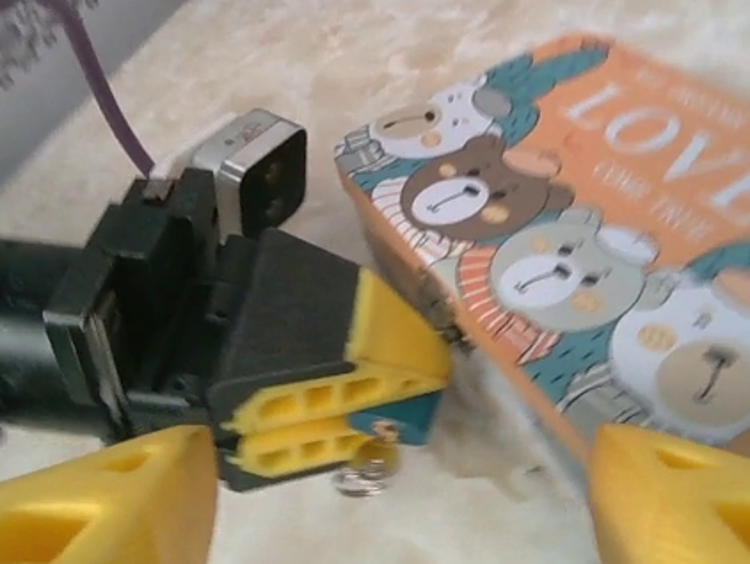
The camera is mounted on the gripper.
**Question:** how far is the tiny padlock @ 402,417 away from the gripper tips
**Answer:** about 11.6 centimeters

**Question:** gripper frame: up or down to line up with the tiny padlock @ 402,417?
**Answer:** down

